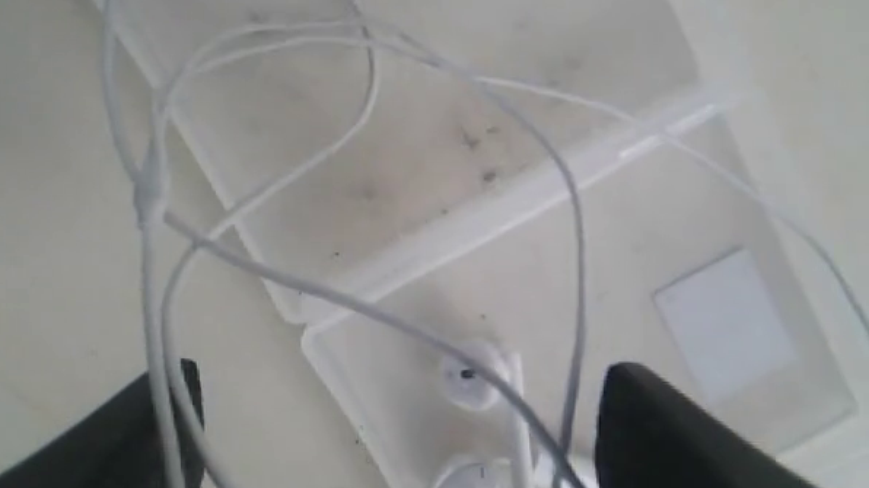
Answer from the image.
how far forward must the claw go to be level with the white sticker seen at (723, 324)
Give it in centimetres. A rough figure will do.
5

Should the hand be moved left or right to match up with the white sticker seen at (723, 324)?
right

